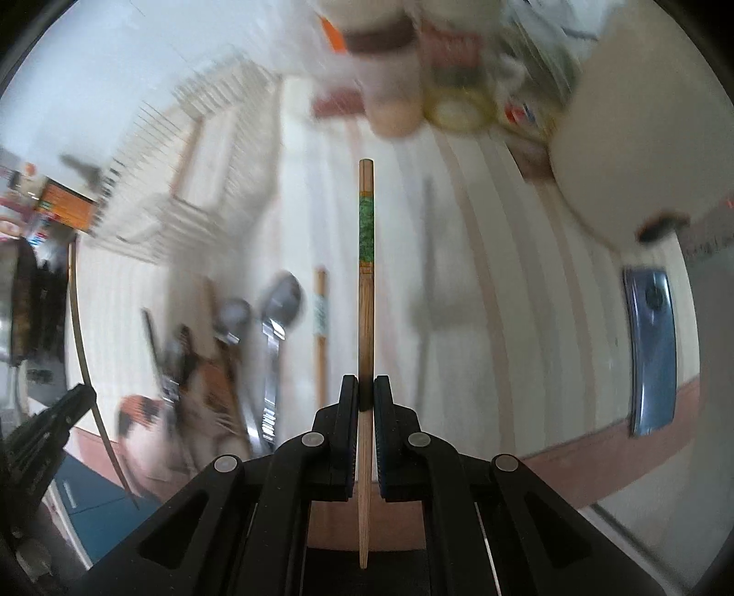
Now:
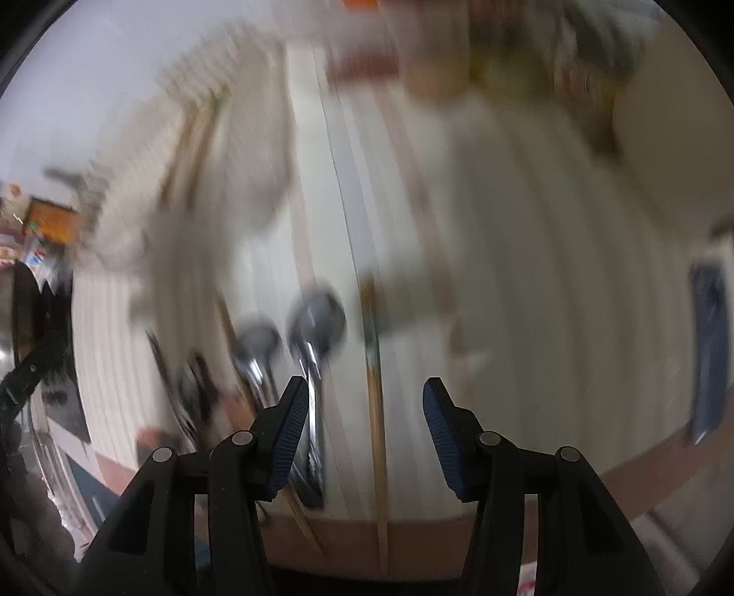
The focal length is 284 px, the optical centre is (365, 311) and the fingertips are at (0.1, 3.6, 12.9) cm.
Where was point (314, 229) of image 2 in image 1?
[287, 231]
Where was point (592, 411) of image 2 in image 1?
[514, 391]
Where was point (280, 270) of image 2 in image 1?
[258, 260]
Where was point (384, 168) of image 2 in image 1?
[345, 185]
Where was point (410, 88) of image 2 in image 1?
[372, 123]
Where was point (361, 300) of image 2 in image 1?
[317, 289]
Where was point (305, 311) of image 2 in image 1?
[274, 294]
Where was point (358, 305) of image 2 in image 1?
[314, 292]
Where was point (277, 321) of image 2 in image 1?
[252, 300]
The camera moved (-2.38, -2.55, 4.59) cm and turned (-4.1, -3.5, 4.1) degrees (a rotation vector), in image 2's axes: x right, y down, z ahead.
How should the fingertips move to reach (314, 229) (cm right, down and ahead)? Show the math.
Same point in image 1: (287, 231)
Lens distortion: too large to triangulate
Depth by eye ≈ 18.4 cm
Right of the camera ≈ -3.4 cm
Down from the camera ≈ -5.5 cm
From the fingertips = (right, down, depth) - fingertips = (-3.4, -5.5, 18.4) - (0.1, 3.6, 12.9) = (-3.5, -9.1, 5.5) cm
Between the fingers? no
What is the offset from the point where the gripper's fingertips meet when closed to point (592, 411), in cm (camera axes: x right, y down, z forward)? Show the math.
Same point in image 1: (514, 391)
Lens distortion: too large to triangulate
Depth by eye ≈ 13.6 cm
Right of the camera ≈ 15.4 cm
Down from the camera ≈ 6.8 cm
From the fingertips = (right, down, depth) - fingertips = (15.4, 6.8, 13.6) - (0.1, 3.6, 12.9) = (15.3, 3.2, 0.7) cm
Between the fingers? no
